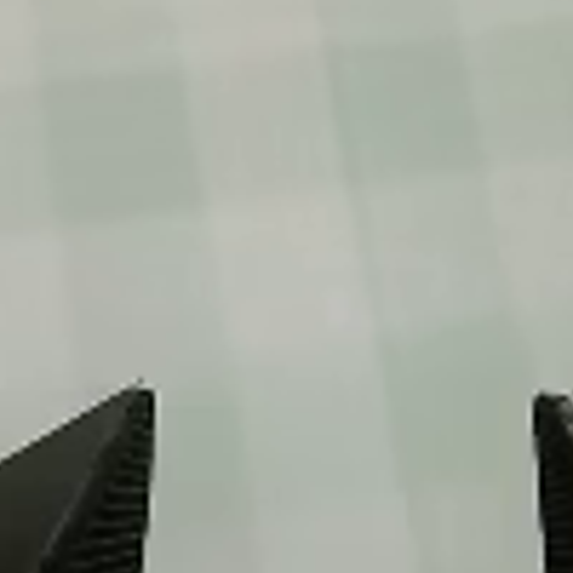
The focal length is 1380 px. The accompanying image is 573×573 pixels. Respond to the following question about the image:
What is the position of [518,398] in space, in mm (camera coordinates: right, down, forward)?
(60, 29, 356)

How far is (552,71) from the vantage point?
0.375 m

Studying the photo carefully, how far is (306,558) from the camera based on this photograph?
343 mm

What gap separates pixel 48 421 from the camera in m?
0.345

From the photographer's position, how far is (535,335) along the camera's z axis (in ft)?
1.179

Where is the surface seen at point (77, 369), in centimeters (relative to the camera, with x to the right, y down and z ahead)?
(-5.2, 2.1, 34.8)

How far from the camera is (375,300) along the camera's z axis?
358 millimetres

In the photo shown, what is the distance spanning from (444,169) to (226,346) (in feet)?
0.247

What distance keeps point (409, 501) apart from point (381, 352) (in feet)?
0.126

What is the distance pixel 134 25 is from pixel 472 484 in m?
0.149

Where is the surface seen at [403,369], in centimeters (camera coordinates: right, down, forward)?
(3.0, 2.1, 35.5)

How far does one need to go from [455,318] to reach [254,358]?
5.3 cm

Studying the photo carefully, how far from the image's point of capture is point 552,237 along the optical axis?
0.365 m

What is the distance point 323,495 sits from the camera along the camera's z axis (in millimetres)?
347

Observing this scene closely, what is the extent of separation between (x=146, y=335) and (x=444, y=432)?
0.261 ft

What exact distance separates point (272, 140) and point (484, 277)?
67mm

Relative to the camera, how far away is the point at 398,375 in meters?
0.354

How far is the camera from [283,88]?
1.204ft
